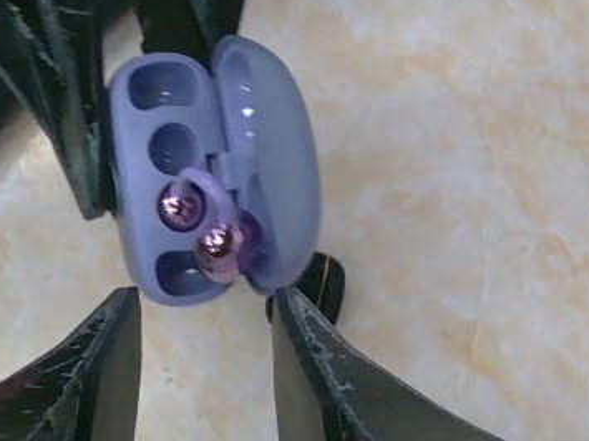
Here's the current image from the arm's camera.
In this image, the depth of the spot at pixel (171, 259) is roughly 17 cm.
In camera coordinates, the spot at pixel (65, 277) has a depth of 43 cm.
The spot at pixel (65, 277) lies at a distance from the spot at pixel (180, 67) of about 29 cm.
